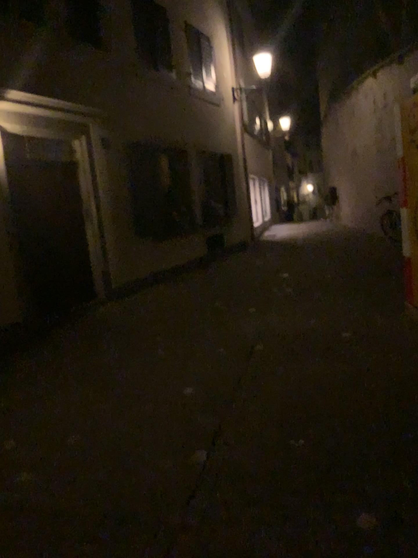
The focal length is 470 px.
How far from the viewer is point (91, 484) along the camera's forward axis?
8.47 feet

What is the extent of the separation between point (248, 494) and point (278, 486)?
16cm

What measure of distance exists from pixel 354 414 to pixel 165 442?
121 centimetres

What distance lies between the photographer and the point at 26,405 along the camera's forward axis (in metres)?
3.55

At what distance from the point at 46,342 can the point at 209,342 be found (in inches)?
64.8

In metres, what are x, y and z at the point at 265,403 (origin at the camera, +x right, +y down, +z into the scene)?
(0.41, 0.92, 3.33)

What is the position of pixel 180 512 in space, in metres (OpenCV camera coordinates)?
(-0.13, 1.17, 2.29)

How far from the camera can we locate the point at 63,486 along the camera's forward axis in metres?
2.59

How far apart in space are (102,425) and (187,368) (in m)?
0.96

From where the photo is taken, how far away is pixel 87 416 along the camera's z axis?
3.34 metres

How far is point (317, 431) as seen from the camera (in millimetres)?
2838

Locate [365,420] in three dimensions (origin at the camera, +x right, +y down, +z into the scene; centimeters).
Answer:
(97, 91, 288)

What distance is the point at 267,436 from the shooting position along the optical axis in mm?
2875

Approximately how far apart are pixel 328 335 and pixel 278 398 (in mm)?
1385

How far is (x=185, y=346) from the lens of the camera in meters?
4.45

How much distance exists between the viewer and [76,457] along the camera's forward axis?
2854 millimetres

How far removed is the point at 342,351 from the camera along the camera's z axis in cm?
410
